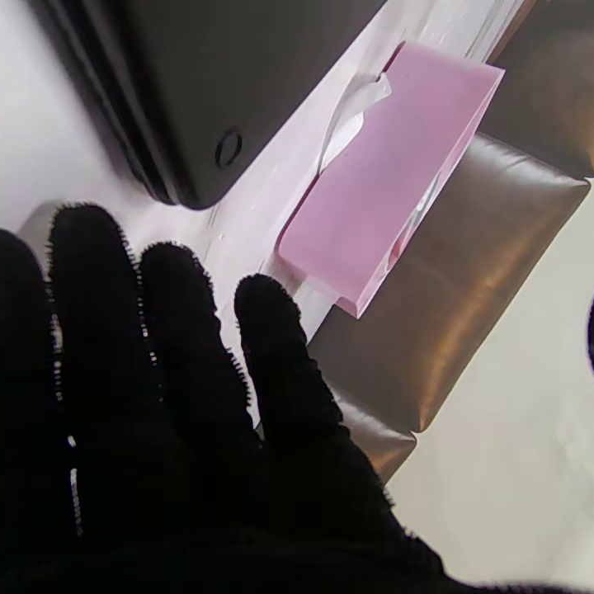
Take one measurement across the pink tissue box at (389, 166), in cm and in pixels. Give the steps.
Actual span ≈ 15.7 cm
Endpoints: (314, 286), (457, 58)
Span in the image = √((457 - 314)² + (286 - 58)²) = 269 px
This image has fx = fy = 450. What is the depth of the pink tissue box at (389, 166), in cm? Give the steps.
Distance = focal length × actual span / span in the image = 450 × 15.7 / 269 = 26.3 cm
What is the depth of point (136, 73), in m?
0.097
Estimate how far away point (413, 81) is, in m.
0.268
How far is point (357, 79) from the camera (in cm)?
25.2
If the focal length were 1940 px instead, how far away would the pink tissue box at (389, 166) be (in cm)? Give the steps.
Distance = focal length × actual span / span in the image = 1940 × 15.7 / 269 = 113.2 cm
